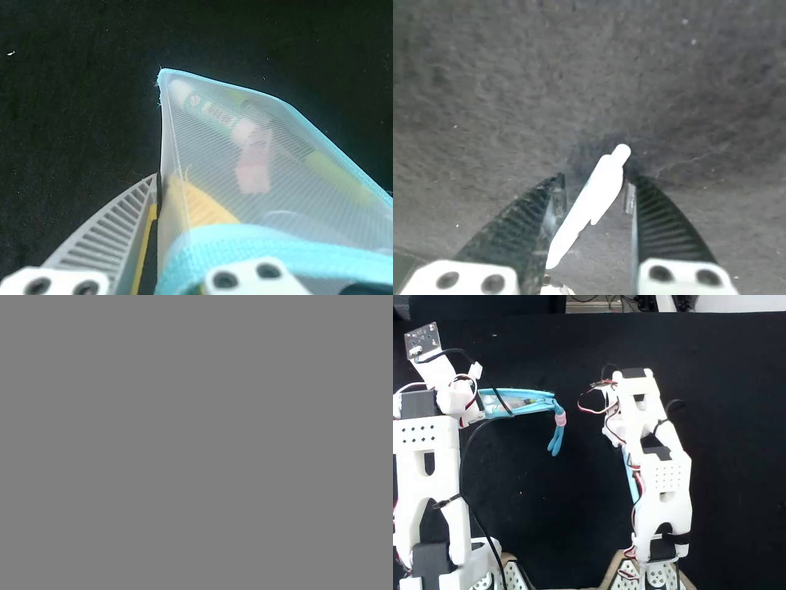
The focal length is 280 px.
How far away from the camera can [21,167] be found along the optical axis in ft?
0.829

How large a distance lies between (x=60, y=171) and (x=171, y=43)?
0.159 m

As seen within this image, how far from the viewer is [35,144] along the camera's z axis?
0.255 metres

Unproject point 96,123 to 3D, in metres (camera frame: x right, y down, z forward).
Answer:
(-0.093, -0.021, 0.260)

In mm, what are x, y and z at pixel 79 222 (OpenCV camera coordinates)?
(-106, 69, 255)

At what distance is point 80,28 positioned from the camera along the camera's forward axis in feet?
0.866

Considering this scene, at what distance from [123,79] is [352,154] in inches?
9.17

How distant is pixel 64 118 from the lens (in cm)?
25.8

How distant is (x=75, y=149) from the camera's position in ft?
0.844

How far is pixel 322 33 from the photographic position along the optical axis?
0.915ft

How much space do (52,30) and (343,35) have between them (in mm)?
285

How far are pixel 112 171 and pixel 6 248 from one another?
11.5 cm

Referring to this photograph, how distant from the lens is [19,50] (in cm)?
25.9

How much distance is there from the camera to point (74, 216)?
0.254m

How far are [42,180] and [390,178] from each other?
33.1 centimetres

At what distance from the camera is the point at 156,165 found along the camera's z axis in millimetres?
262

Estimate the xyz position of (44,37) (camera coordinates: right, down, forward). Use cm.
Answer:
(-14.2, -10.2, 26.1)

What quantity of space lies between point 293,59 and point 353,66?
6.2cm
